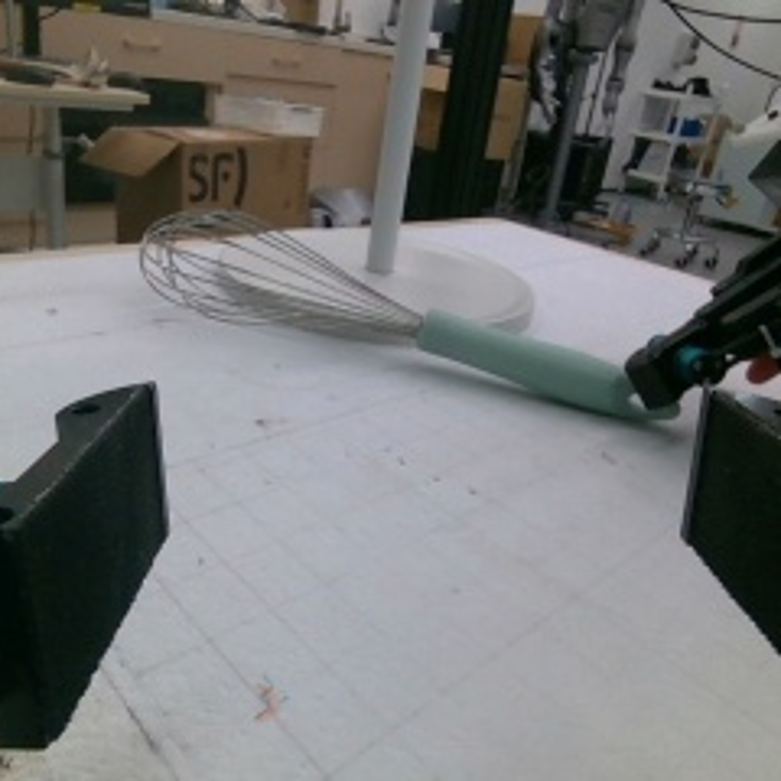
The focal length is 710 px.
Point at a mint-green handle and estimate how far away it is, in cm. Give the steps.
Position in the image: (567, 375)
Edges: (420, 326), (679, 413)
Size in the image = sqrt((679 - 420)**2 + (413 - 326)**2) = 273 px
Real size ~ 12.8 cm
Depth = focal length * real size / size in the image = 710 * 12.8 / 273 = 33.3 cm
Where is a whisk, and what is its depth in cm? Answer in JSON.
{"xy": [229, 268], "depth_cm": 44.7}
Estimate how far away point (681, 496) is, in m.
0.281
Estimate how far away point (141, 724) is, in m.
0.158
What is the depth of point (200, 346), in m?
0.352
